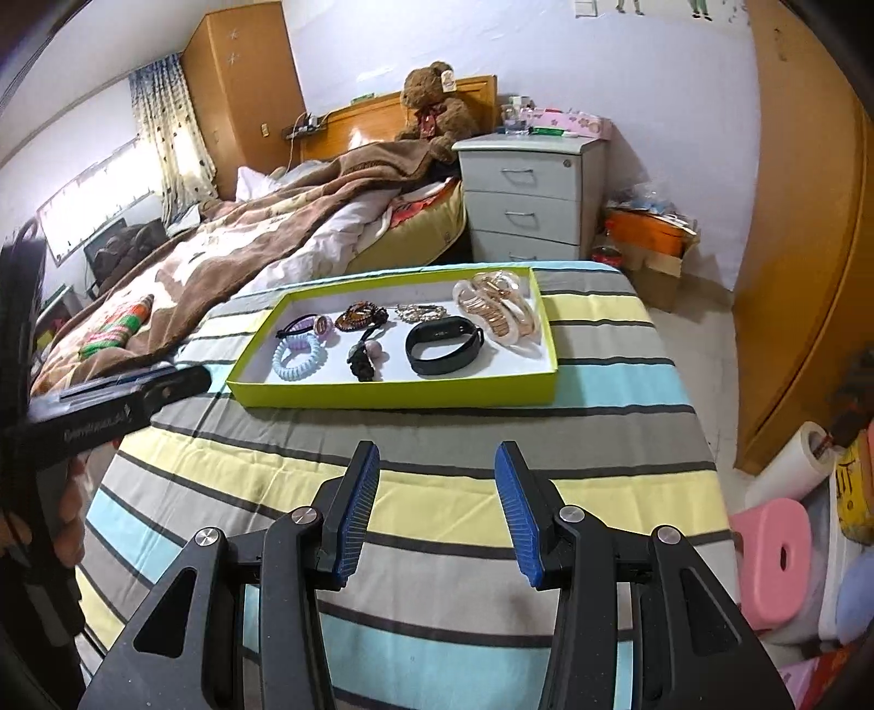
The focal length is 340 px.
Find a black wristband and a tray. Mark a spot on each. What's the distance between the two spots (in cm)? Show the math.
Black wristband: pixel (453, 326), depth ≈ 28.9 cm
Tray: pixel (468, 385), depth ≈ 22.4 cm
Offset across the image ≈ 4.8 cm
Depth offset = 28.9 − 22.4 = 6.5 cm
Total distance = √(offset across the image² + depth offset²) = √(4.8² + 6.5²) = 8.1 cm
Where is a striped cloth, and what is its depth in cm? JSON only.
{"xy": [438, 622], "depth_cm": 14.0}
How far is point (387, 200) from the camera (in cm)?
92.5
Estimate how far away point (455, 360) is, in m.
0.261
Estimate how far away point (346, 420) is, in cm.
25.2
